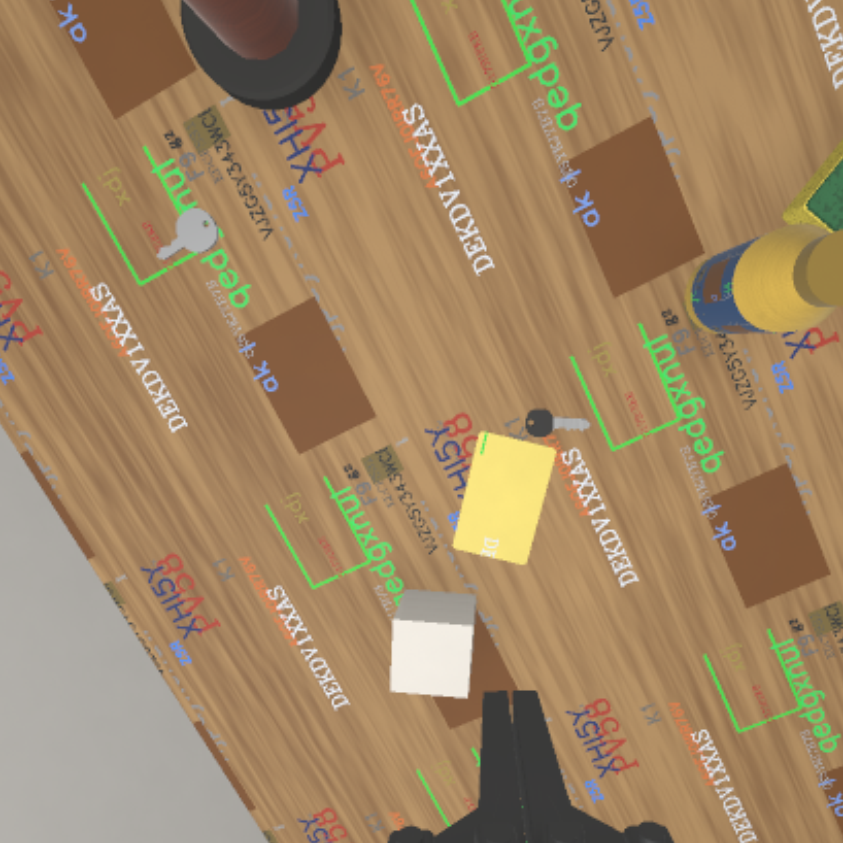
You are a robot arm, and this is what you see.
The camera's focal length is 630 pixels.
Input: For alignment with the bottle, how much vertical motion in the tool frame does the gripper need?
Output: Up: 0.116 metres
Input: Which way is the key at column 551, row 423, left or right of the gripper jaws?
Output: Right
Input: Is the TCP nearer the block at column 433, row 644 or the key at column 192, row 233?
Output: The block
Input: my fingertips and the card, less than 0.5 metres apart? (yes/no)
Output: Yes
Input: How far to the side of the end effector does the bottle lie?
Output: Right: 0.130 metres
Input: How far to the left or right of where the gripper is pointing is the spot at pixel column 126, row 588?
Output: Left: 0.262 metres
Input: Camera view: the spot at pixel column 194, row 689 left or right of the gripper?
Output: Left
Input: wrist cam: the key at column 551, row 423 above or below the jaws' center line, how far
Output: Up: 0.036 metres
